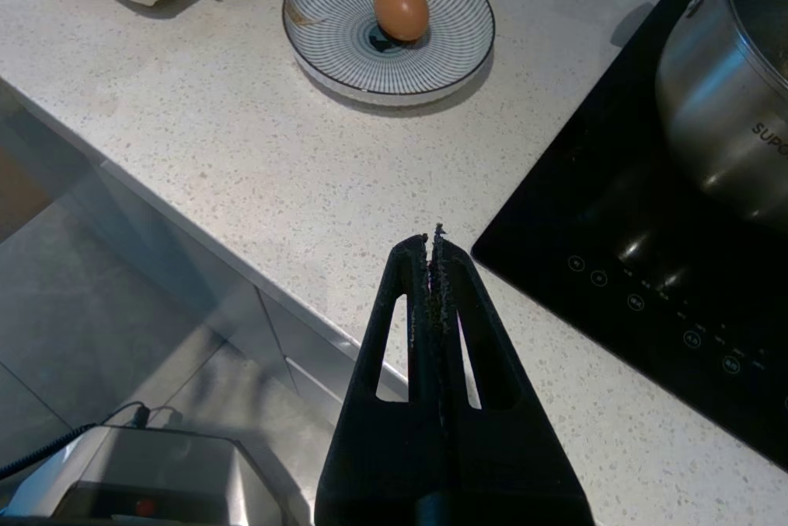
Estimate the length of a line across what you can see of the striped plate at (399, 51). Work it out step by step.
True span ≈ 16.2 cm
Edge pixels: (295, 51), (489, 51)
Span in the image = 489 − 295 = 194 px
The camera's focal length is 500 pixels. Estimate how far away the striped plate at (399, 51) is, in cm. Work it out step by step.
Depth = focal length × true span / span in the image = 500 × 16.2 / 194 = 41.8 cm
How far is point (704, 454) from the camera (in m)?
0.318
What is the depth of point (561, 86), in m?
0.439
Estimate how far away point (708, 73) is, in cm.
33.2
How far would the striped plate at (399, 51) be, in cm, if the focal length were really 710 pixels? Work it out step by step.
Depth = focal length × true span / span in the image = 710 × 16.2 / 194 = 59.3 cm
